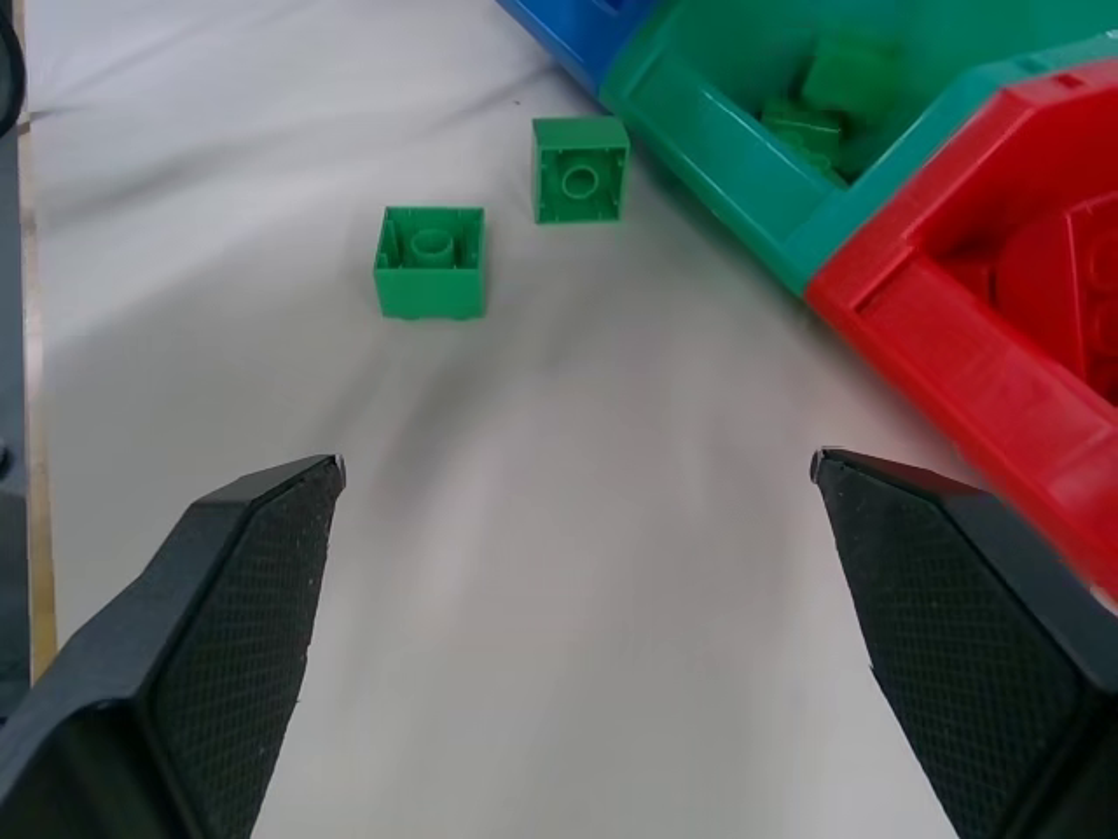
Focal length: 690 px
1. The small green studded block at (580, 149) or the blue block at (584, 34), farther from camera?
the blue block
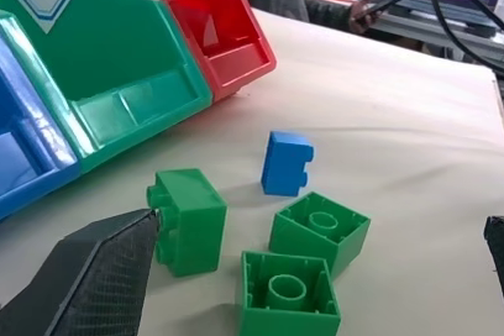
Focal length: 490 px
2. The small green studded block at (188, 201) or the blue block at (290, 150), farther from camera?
the blue block
